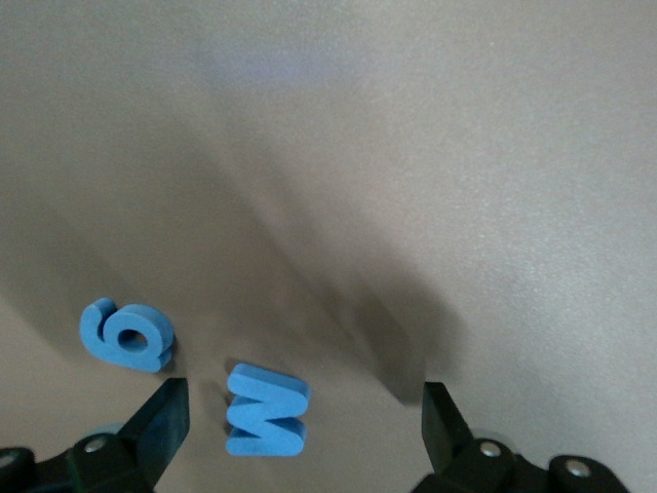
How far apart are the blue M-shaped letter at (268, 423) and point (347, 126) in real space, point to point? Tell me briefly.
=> Just about 11.5 centimeters.
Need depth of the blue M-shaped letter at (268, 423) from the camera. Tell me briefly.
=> 15.6 centimeters or so.
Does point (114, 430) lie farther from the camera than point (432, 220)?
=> yes
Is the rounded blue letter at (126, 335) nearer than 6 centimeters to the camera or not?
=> no
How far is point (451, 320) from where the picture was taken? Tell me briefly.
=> It's about 14.4 centimeters away.
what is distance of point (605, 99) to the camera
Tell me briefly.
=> Point (605, 99) sits about 11.9 centimeters away.
